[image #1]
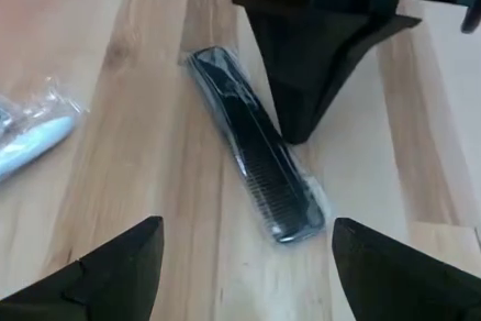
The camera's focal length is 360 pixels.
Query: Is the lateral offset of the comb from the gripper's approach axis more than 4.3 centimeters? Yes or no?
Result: no
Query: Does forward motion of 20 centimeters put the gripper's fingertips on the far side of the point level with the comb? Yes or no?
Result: yes
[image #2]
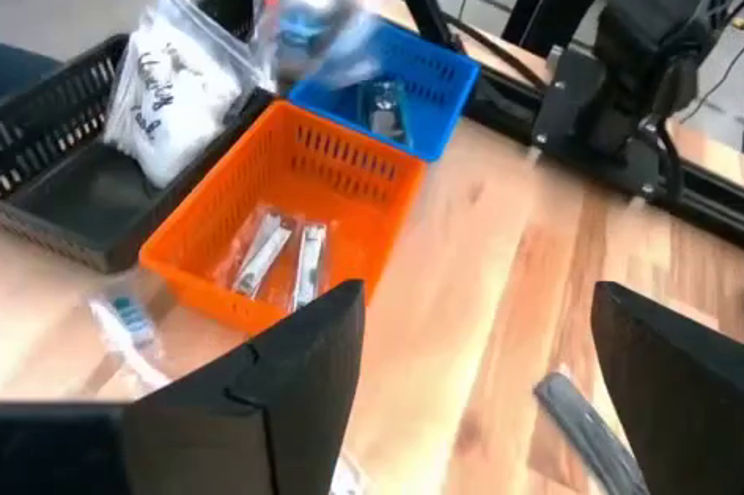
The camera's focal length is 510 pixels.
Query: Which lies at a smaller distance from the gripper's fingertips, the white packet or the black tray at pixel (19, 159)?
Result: the white packet
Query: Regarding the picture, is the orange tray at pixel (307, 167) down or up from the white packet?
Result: down
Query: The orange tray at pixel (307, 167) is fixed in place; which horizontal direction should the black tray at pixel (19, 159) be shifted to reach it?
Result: right
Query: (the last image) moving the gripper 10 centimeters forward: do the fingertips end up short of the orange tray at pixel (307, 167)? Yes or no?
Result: yes
